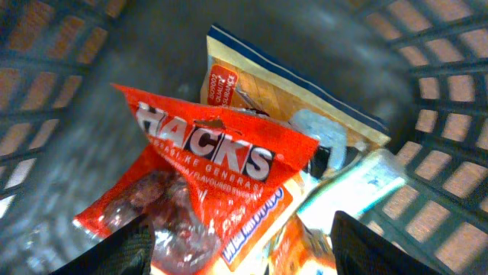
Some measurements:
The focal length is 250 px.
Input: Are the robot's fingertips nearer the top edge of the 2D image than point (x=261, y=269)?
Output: yes
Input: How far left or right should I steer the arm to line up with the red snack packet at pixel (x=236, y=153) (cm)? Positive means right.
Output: -0.4
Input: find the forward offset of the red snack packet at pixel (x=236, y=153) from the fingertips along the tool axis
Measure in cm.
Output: 5.9
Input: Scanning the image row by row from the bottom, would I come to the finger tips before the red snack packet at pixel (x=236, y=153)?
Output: yes
